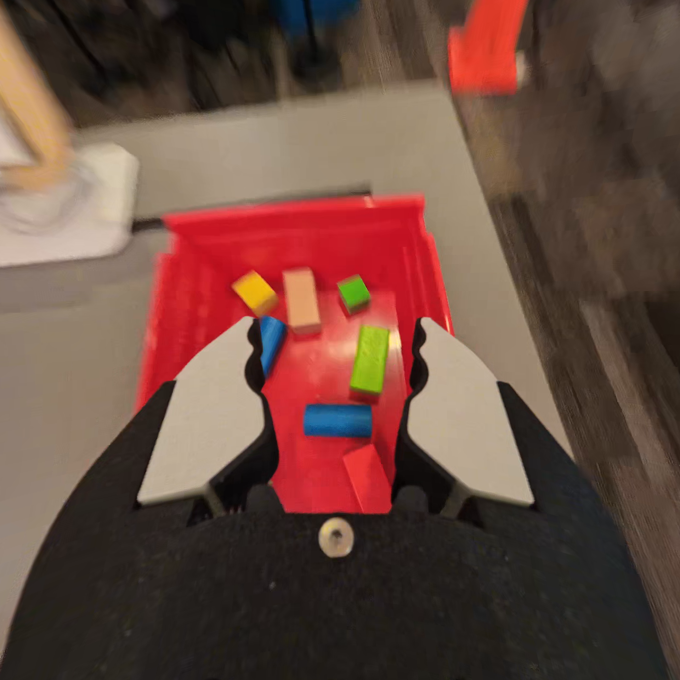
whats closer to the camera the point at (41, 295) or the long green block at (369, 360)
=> the long green block at (369, 360)
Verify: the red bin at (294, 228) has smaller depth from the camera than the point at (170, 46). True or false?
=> true
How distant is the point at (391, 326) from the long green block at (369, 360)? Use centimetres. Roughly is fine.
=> 6 centimetres
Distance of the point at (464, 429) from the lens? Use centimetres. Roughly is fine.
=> 7 centimetres
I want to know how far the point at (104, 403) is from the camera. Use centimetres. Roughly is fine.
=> 30 centimetres
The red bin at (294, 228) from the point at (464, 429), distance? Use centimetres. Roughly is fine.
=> 23 centimetres
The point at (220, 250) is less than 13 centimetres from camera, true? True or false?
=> false
